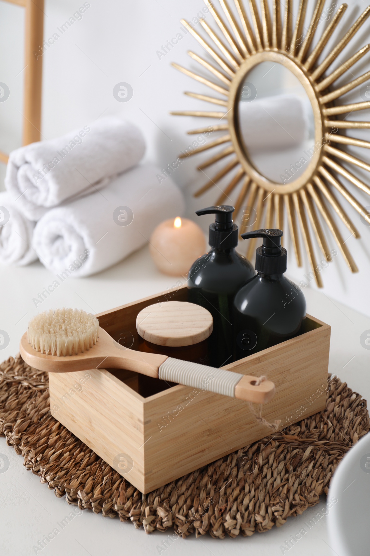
the black soap dispenser bottle seen at (220, 282) est. width - 2.6 in
distance camera to the black soap dispenser bottle seen at (220, 282) - 35.5 in
the body brush seen at (101, 351) tip-to-tip length - 9.6 in
the round wooden jar lid seen at (174, 323) range from camera - 32.7 in
bigger (the round wooden jar lid seen at (174, 323) or the black soap dispenser bottle seen at (220, 282)) - the black soap dispenser bottle
approx. length of the wooden box seen at (180, 409) - 10.8 in
nearer of the body brush seen at (101, 351) and the oval mirror glass seen at (275, 122) - the body brush
